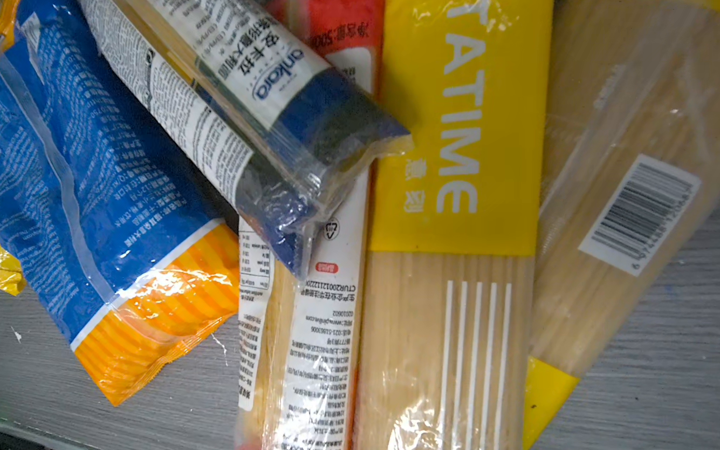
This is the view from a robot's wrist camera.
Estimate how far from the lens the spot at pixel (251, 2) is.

7.0 in

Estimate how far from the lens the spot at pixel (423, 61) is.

6.6 in

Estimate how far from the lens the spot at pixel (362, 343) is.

7.0 in

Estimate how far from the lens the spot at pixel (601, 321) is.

6.4 in

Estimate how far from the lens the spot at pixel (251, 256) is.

7.9 in

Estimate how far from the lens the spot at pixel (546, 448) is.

7.6 in

